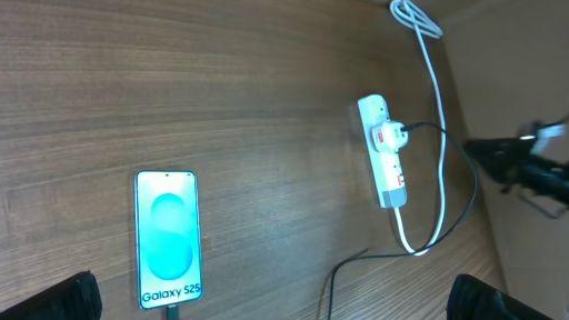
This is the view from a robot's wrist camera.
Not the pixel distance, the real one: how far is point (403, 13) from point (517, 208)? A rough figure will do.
53cm
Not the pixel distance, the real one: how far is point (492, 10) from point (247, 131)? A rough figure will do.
71cm
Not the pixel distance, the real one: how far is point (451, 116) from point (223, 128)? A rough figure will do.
63cm
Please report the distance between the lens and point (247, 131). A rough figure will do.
49cm
